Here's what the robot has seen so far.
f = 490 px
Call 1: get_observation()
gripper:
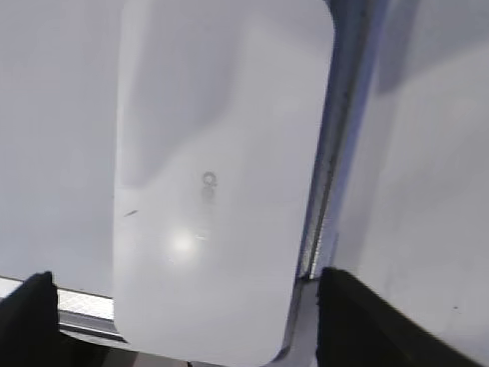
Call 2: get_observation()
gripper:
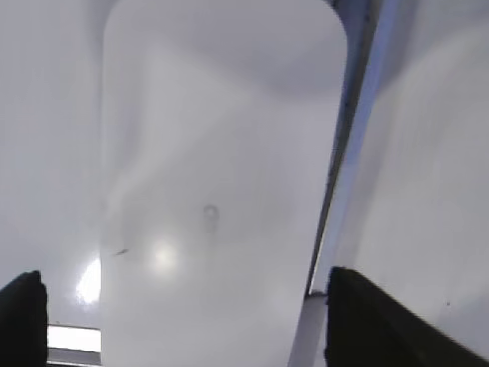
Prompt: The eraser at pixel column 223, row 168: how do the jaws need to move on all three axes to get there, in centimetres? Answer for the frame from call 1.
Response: right 1.3 centimeters / up 1.9 centimeters / forward 4.2 centimeters

